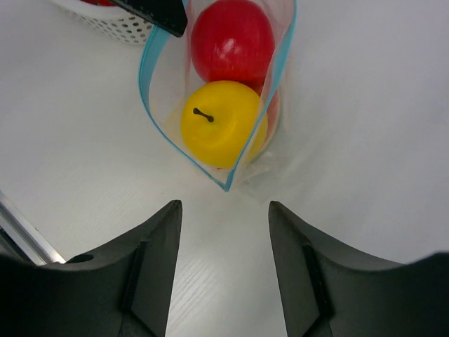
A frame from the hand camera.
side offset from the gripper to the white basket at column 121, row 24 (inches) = left: 4
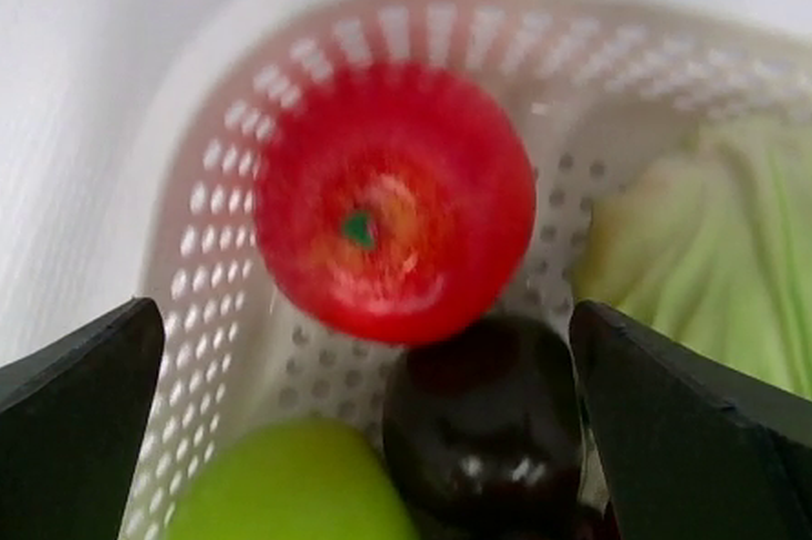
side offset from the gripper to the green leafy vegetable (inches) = right: 4
